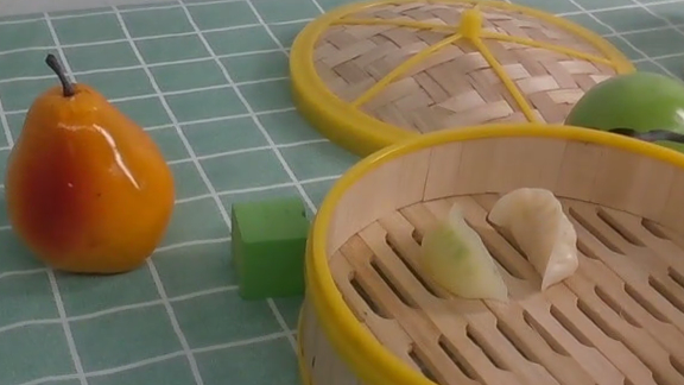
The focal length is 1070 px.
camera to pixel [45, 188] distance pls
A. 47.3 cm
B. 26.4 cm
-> A
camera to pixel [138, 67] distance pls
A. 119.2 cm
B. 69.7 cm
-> B
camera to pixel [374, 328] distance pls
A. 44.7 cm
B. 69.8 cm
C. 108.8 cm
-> A
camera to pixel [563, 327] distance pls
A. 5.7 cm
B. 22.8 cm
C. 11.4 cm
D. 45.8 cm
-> D
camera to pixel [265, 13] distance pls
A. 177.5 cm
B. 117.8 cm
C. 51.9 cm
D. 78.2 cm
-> D
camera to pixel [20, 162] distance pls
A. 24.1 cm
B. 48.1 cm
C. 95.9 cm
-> B
